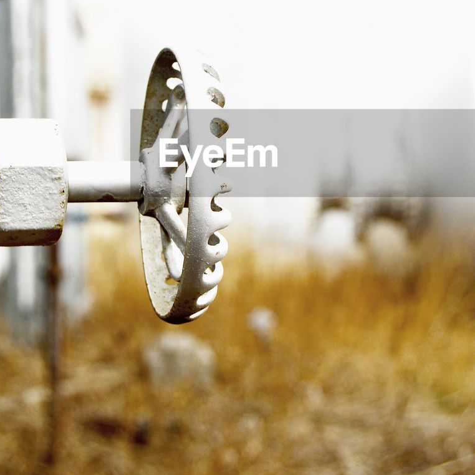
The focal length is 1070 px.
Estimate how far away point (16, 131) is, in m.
0.359
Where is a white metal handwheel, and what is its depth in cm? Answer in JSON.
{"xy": [178, 194], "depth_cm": 37.5}
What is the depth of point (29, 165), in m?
0.351
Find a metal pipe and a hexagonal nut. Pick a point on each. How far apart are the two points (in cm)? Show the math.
Metal pipe: pixel (105, 181), depth ~ 36.7 cm
Hexagonal nut: pixel (27, 181), depth ~ 35.3 cm
Difference in the image plane ~ 2.4 cm
Depth difference = 36.7 - 35.3 = 1.4 cm
Distance = sqrt(difference in the image plane**2 + depth difference**2) = sqrt(2.4**2 + 1.4**2) = 2.8 cm
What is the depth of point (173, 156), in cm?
36.9
